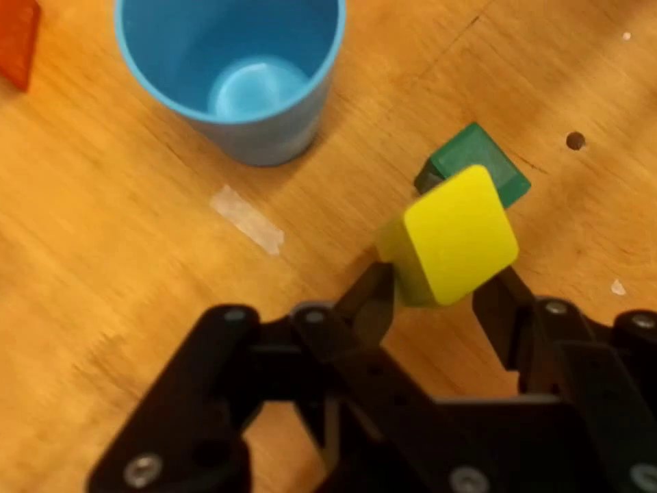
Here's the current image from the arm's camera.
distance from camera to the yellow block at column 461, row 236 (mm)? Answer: Close to 135 mm.
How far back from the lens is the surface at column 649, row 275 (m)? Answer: Depth: 0.244 m.
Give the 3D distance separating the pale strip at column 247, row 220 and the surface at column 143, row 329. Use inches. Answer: It comes to 2.8 in.
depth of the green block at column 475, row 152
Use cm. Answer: Around 21.0 cm.
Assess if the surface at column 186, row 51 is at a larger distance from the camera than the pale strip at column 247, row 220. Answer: nope
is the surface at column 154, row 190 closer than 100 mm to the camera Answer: nope
